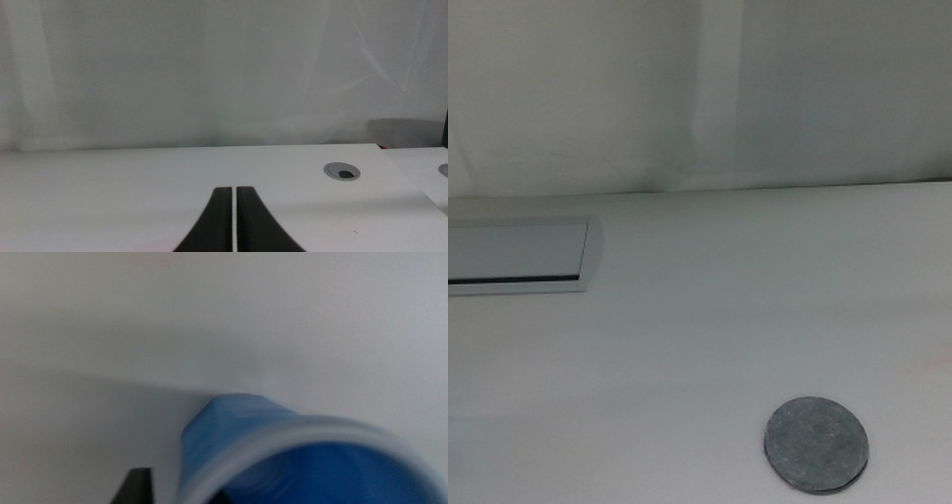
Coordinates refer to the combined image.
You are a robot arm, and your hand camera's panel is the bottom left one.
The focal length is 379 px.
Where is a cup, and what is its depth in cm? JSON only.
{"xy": [308, 453], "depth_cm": 16.3}
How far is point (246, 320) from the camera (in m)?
0.152
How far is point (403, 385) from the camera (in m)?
0.159
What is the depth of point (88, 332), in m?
0.152
